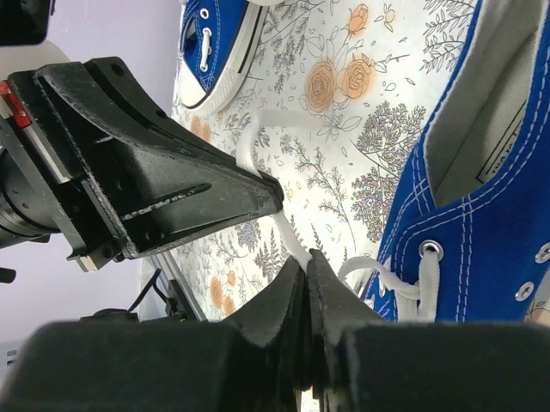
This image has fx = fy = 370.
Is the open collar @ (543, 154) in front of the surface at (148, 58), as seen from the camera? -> Yep.
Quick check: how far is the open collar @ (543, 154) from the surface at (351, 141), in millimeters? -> 162mm.
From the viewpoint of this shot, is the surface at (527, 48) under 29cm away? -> Yep.
